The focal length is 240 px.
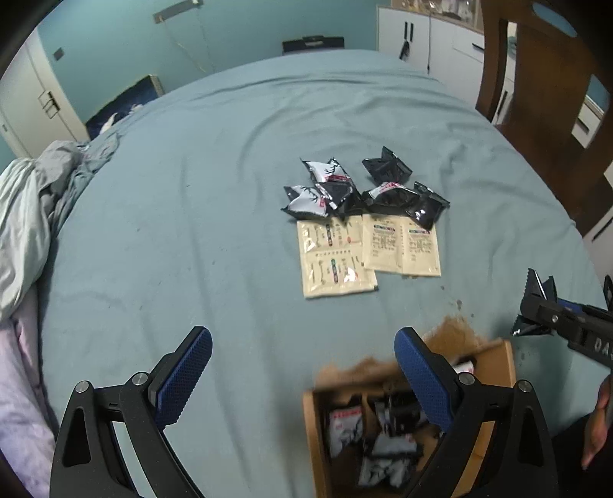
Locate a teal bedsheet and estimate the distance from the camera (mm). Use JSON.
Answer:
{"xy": [191, 191], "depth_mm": 330}

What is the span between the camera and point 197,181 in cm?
33.9

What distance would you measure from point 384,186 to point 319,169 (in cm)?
8.6

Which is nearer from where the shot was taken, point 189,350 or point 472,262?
point 189,350

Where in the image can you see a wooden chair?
(543, 95)

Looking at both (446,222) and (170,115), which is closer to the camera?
(446,222)

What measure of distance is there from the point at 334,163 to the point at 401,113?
241 mm

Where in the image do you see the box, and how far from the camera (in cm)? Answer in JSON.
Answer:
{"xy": [312, 428], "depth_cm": 13.0}

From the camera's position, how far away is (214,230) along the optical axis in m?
0.29

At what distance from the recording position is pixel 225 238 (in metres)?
0.28

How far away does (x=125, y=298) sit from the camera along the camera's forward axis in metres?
0.26

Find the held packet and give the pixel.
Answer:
(536, 285)

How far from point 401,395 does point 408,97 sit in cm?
57.7

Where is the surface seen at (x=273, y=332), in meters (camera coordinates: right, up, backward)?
(-0.032, -0.072, -0.230)

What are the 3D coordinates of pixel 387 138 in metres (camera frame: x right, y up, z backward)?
(0.138, 0.207, -0.344)

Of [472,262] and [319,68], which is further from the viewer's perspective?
[319,68]

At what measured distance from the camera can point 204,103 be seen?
1.607 ft

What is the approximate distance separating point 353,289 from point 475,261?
0.16 metres

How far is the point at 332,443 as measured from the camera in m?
0.15

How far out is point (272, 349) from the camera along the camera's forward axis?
0.22 meters

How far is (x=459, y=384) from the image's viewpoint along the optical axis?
0.206 ft
